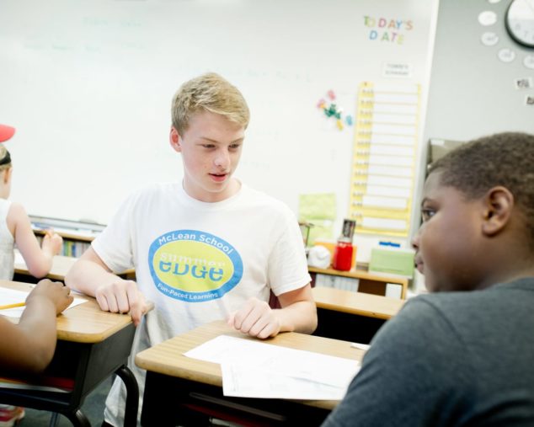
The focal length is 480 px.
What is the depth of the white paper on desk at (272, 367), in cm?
90.2
